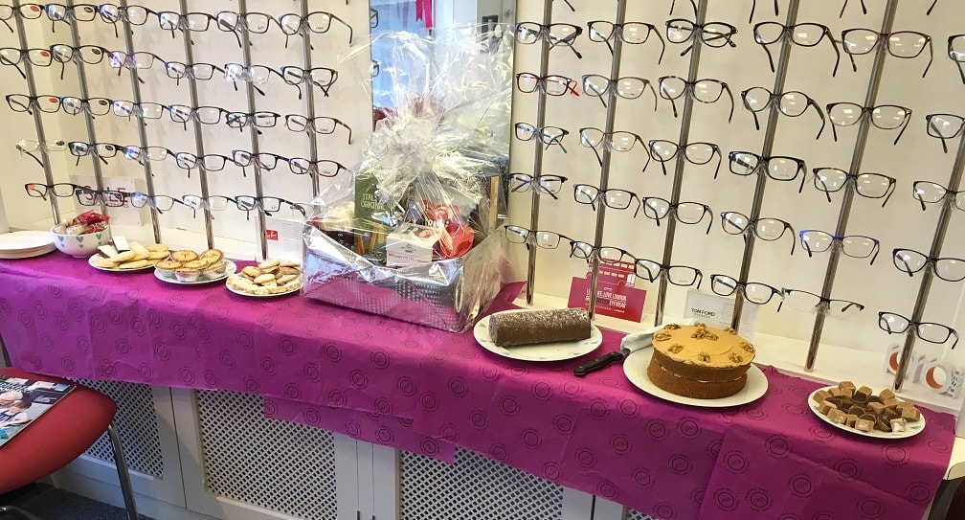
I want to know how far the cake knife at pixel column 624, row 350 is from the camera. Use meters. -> approximately 1.69 metres
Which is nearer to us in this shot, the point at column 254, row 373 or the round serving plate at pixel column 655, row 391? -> the round serving plate at pixel column 655, row 391
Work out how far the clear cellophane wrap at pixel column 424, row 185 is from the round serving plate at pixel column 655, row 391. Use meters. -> approximately 0.61 metres
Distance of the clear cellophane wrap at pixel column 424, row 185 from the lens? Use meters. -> approximately 1.78 metres
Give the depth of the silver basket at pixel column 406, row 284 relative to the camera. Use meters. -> approximately 1.72 metres
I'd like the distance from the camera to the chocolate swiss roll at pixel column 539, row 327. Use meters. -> approximately 1.68 metres
